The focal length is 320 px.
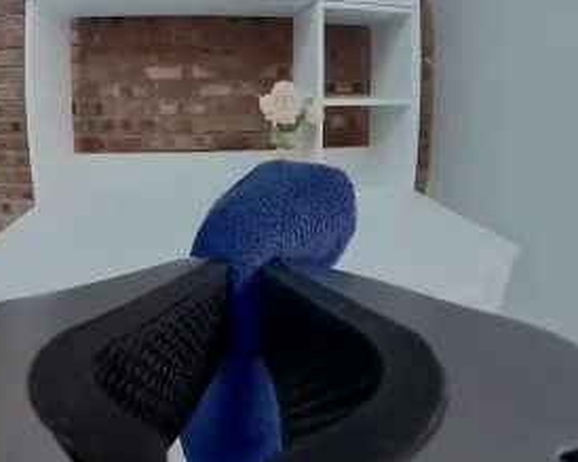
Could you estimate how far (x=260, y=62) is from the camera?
91.3 centimetres

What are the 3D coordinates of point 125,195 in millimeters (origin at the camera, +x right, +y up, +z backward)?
(-431, 74, -794)

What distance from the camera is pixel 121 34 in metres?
0.763

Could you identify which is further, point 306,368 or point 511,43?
point 511,43

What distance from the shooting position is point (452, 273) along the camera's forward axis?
0.574m

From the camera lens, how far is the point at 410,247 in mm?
639

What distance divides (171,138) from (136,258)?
542 millimetres

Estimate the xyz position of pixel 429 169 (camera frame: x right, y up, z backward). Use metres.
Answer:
(0.575, 0.220, -1.270)

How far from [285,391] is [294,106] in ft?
2.092

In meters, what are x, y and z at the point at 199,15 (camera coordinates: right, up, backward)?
(-0.273, 0.646, -0.797)

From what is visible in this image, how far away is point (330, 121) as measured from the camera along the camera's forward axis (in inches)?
41.95

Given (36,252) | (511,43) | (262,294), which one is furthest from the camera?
(511,43)

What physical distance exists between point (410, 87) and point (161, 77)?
744 mm

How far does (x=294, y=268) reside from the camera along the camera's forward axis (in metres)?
0.108

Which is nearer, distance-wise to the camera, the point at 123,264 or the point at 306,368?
the point at 306,368

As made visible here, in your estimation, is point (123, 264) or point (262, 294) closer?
point (262, 294)

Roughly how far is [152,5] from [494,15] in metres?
1.006

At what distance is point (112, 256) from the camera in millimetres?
544

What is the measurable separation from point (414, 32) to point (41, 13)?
0.961 metres

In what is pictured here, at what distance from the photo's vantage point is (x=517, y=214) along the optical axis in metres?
0.892

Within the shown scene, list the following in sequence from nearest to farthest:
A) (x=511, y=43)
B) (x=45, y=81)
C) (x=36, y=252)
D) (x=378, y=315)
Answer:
(x=378, y=315) → (x=36, y=252) → (x=45, y=81) → (x=511, y=43)

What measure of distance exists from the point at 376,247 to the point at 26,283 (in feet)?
1.998

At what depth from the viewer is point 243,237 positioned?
4.46 inches
